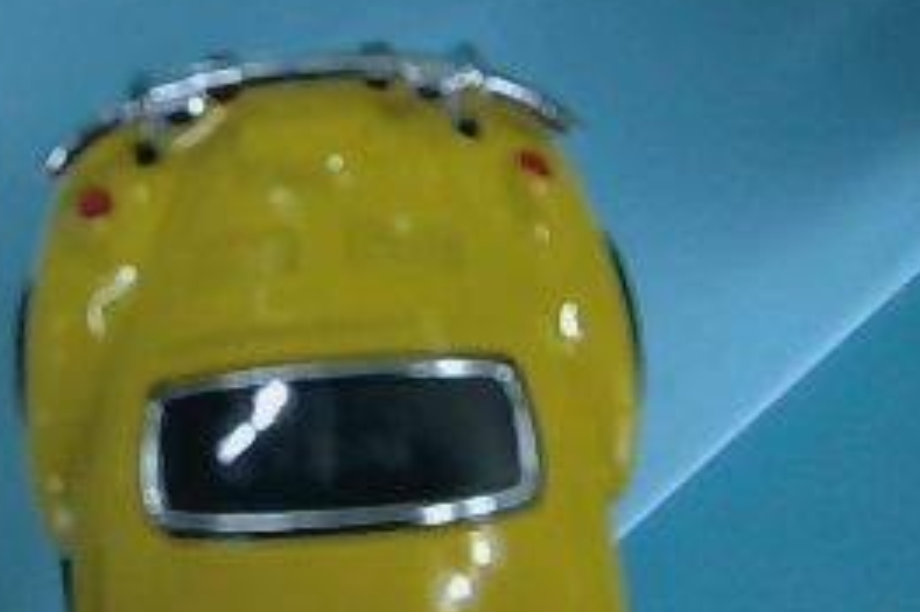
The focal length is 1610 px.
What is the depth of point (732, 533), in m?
0.256
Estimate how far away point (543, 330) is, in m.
0.116
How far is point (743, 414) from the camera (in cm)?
27.1
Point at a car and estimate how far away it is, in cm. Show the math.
Position in the image: (334, 330)
Edge pixels: (51, 535), (611, 532)
Size in pixels = sqrt((611 - 51)^2 + (535 - 532)^2) = 560 px
True size: about 4.1 cm
Depth = focal length * true size / size in pixels = 1610 * 4.1 / 560 = 11.8 cm
